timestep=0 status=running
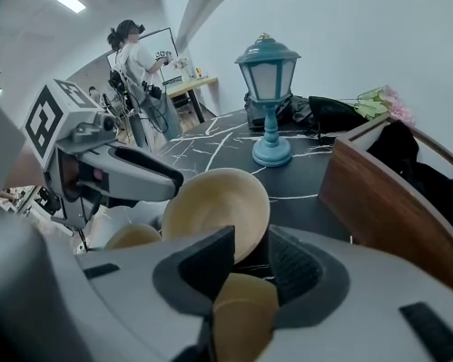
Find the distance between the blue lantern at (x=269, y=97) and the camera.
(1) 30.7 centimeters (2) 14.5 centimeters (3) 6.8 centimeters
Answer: (2) 14.5 centimeters
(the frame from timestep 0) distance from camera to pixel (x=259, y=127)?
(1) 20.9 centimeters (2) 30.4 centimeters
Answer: (2) 30.4 centimeters
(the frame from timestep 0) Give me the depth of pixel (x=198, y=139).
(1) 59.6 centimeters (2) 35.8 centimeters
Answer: (2) 35.8 centimeters
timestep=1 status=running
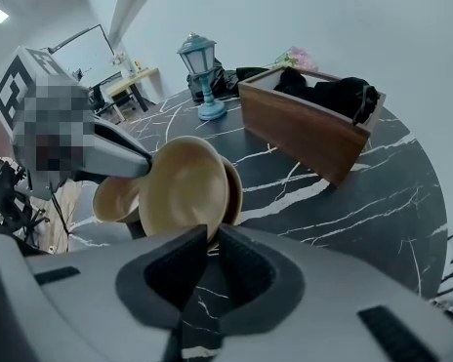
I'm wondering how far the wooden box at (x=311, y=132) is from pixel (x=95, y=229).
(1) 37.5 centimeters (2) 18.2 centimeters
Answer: (1) 37.5 centimeters
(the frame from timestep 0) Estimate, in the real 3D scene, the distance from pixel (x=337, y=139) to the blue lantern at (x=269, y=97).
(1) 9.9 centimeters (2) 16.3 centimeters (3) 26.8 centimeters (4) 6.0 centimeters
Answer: (1) 9.9 centimeters
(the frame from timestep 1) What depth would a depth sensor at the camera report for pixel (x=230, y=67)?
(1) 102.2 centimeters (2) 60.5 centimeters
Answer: (2) 60.5 centimeters
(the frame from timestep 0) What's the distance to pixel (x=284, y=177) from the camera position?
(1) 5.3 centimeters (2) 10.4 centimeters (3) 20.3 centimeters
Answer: (3) 20.3 centimeters
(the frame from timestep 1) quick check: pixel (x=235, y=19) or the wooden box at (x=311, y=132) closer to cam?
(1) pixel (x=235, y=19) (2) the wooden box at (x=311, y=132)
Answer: (2) the wooden box at (x=311, y=132)
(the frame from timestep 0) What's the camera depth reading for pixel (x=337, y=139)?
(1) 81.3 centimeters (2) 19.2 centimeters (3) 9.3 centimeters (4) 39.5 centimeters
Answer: (3) 9.3 centimeters
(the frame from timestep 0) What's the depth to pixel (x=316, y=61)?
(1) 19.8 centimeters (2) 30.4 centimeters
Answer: (2) 30.4 centimeters
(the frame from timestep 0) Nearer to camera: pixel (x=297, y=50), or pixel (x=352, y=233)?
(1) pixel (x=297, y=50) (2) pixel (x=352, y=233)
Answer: (2) pixel (x=352, y=233)
